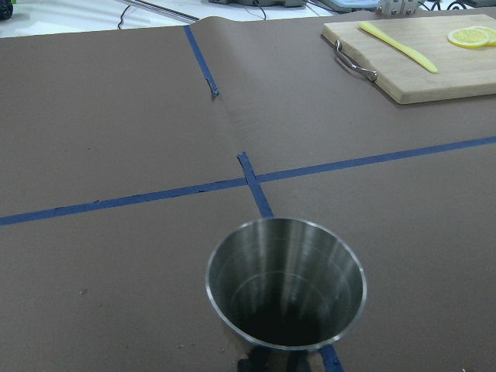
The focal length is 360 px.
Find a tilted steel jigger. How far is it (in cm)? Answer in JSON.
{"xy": [286, 281], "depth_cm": 21.0}
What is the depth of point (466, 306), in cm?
24.5
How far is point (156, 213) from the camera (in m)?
0.299
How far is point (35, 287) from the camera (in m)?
0.246
